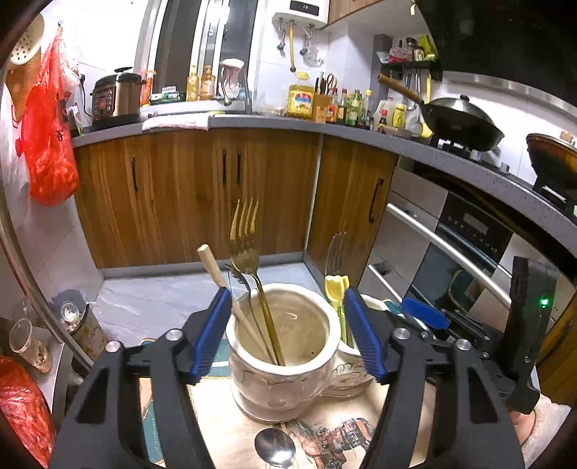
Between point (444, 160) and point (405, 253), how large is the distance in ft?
0.94

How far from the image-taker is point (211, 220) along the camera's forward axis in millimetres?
995

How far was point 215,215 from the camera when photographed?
99.1 cm

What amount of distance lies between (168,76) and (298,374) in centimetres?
170.1

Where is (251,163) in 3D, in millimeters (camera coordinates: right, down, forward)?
(-151, -316, 922)

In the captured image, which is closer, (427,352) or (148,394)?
(427,352)

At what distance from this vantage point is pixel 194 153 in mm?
815

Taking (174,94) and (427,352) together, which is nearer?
(427,352)

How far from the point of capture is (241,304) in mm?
165

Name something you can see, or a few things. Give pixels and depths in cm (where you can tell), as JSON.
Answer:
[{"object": "wooden chopstick", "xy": [220, 277], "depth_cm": 14.2}, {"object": "mat", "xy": [325, 433]}, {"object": "steel spoon", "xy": [275, 447]}, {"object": "oven", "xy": [465, 252], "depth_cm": 37.9}, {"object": "gold fork", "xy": [249, 249]}]

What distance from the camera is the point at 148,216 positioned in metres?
0.87

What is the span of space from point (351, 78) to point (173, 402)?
1.54 m

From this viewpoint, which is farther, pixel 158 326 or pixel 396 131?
pixel 396 131

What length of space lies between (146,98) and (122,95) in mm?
483

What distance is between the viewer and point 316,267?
45.14 inches

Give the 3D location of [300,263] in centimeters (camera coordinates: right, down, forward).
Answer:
(9.0, 15.8, 131.4)

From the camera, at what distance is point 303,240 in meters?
1.24

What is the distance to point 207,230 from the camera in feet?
3.33
